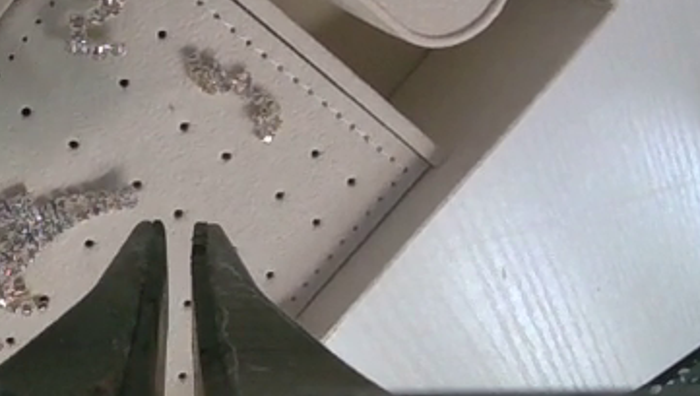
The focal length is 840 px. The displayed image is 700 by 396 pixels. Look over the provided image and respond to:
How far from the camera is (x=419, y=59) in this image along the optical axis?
206 mm

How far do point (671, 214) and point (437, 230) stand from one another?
0.343 ft

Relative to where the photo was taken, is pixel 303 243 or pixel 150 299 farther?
pixel 303 243

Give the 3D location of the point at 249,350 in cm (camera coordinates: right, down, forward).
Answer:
(-1.1, 1.6, 8.9)

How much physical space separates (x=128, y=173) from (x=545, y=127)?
0.594 ft

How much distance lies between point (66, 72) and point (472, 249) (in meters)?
0.197

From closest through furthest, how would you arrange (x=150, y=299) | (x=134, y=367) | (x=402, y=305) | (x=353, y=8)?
(x=134, y=367) < (x=150, y=299) < (x=353, y=8) < (x=402, y=305)

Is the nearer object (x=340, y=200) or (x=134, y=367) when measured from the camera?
(x=134, y=367)

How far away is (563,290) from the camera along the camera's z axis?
35.1cm

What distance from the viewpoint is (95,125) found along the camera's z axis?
16.3 centimetres

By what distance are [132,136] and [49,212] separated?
2.4 centimetres

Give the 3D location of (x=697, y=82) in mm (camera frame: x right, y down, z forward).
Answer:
(124, -43, 331)

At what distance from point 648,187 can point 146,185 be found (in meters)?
0.231

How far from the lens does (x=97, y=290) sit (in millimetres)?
107

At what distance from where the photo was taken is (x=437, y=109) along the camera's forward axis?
0.660 ft

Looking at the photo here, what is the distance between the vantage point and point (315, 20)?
0.613 feet

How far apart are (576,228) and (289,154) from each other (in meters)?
0.184

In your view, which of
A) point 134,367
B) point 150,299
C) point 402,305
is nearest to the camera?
point 134,367

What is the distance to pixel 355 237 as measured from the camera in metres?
0.200

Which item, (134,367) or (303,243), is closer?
(134,367)

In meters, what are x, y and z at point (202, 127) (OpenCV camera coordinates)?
(-0.031, -0.015, 0.172)

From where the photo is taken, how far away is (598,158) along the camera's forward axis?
327mm

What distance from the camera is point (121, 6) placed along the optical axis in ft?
0.497
